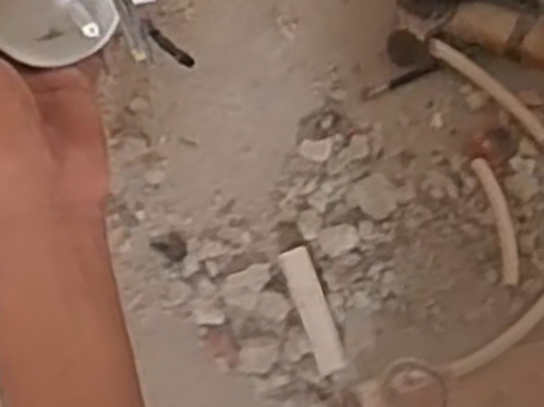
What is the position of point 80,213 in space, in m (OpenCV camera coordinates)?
(-0.079, 0.004, 0.419)

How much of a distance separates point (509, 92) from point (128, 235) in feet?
0.94

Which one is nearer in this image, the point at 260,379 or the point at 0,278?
the point at 0,278

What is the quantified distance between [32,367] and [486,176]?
0.37m

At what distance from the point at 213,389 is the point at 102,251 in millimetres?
269

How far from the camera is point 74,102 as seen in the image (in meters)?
0.46

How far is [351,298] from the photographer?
674mm

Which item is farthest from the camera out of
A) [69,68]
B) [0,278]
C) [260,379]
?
[260,379]

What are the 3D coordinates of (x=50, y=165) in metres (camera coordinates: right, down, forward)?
(-0.090, -0.016, 0.411)

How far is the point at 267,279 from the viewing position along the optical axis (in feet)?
2.22

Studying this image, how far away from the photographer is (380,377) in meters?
0.66

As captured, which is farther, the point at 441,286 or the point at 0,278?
the point at 441,286

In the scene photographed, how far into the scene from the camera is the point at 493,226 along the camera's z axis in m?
0.67

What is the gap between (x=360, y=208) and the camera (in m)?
0.68

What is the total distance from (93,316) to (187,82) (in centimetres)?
33.6

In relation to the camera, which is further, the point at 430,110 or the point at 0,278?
the point at 430,110

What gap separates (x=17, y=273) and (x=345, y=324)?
0.32 m

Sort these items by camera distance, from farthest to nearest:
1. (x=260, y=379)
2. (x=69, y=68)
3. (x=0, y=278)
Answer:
(x=260, y=379) → (x=69, y=68) → (x=0, y=278)

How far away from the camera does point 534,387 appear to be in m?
0.64

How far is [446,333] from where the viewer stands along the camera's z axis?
2.206ft

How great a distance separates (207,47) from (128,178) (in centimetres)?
11.1

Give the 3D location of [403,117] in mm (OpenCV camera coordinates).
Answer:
(96, -63, 704)

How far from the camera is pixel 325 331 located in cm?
65.7
